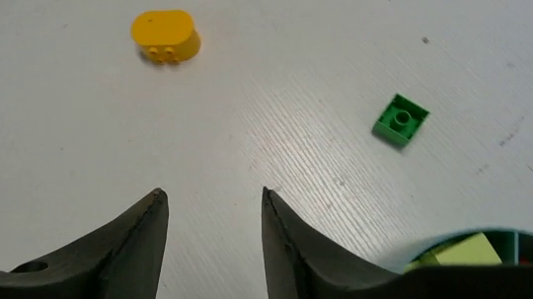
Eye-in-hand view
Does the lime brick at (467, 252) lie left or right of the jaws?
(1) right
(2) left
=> 1
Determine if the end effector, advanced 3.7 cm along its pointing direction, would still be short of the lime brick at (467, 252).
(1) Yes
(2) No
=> 2
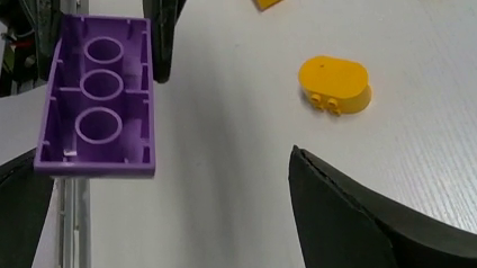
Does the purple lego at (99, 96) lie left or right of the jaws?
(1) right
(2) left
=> 2
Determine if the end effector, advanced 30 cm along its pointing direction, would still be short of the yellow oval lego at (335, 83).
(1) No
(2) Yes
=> 1
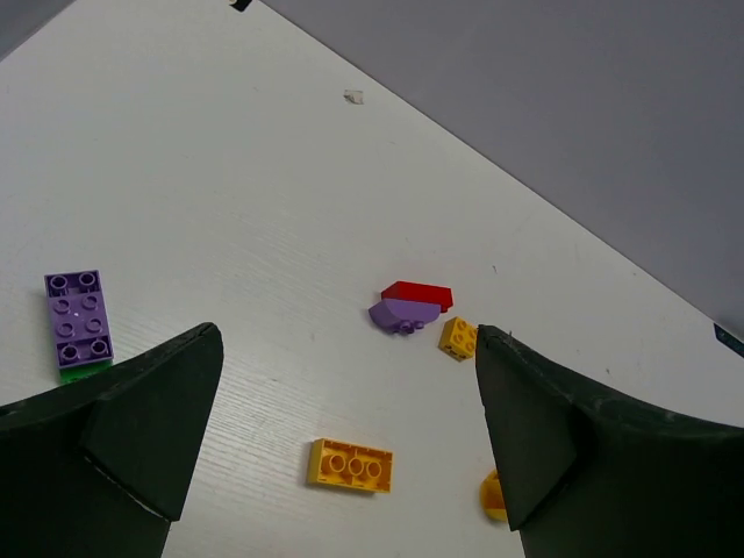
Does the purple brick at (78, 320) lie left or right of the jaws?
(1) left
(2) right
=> 1
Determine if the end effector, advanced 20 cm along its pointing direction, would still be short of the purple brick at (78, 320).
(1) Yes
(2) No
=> 2
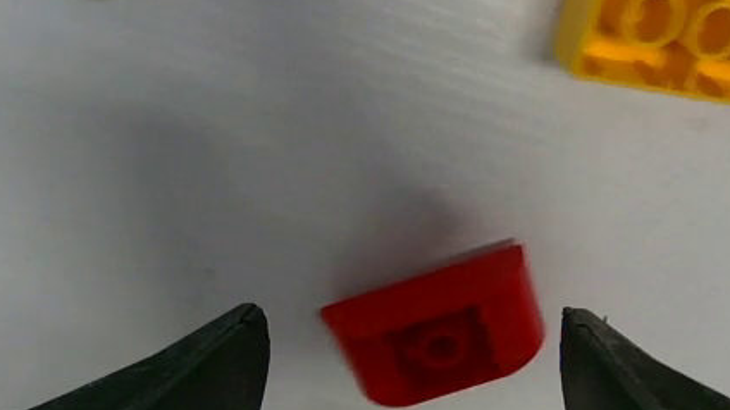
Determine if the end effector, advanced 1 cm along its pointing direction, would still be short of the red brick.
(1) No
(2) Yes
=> 2
